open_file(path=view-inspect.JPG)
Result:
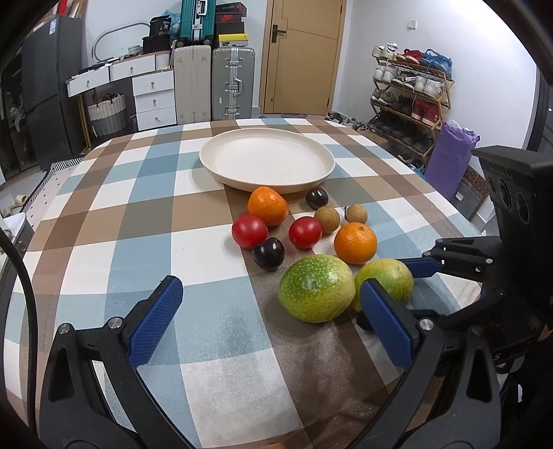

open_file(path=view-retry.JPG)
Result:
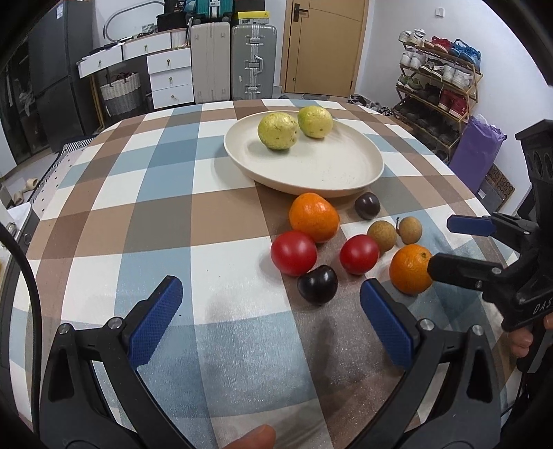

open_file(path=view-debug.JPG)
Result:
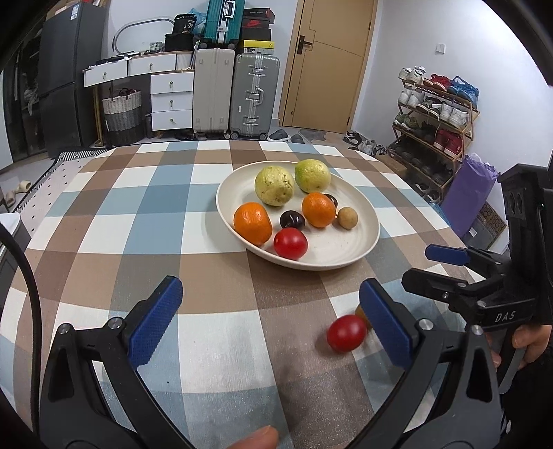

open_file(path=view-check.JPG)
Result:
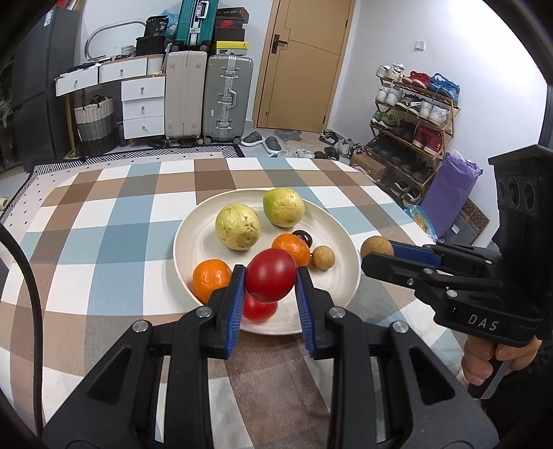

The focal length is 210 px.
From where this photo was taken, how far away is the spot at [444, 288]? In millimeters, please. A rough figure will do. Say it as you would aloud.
one hundred thirteen millimetres
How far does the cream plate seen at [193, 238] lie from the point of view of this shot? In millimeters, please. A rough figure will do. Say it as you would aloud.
two hundred fifty-two millimetres
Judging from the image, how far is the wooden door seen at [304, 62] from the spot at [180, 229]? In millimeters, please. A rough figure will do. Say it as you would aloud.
two thousand four hundred sixty-two millimetres
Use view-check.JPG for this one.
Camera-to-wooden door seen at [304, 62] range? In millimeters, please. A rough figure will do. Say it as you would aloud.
one thousand nine hundred five millimetres
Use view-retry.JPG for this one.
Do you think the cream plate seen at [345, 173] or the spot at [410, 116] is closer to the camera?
the cream plate seen at [345, 173]
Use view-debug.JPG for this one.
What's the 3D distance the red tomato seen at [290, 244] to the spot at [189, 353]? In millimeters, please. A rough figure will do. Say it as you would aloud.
one hundred forty millimetres
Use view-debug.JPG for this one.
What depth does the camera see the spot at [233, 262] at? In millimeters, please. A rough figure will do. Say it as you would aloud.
two hundred twenty millimetres
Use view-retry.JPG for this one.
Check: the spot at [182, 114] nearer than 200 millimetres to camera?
no
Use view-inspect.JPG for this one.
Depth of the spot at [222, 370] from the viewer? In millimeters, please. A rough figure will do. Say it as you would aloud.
one hundred twenty millimetres
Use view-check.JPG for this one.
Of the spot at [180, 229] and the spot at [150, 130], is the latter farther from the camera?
yes
